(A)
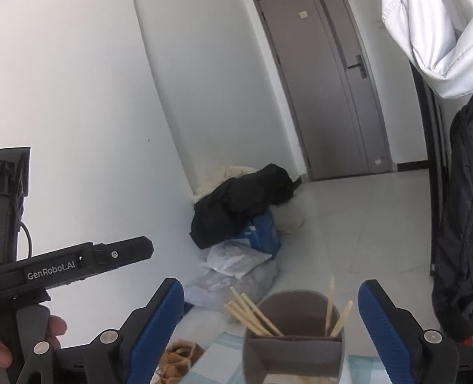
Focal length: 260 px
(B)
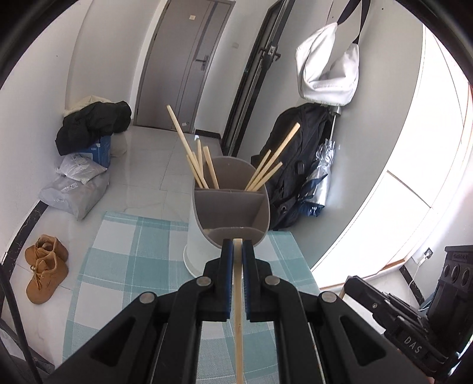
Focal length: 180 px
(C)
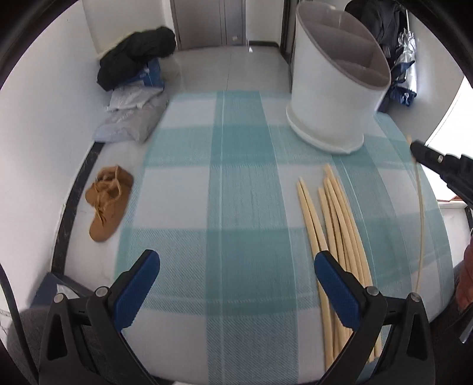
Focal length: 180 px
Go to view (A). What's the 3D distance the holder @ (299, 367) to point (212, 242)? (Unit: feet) Around 3.3 ft.
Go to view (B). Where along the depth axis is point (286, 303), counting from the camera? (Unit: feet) The camera is 0.2 ft from point (286, 303).
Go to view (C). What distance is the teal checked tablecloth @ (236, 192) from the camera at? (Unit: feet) That's 0.6 ft.
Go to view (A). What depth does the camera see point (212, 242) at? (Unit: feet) Depth: 4.0 ft.
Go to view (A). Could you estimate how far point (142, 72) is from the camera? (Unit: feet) Estimated at 3.9 ft.
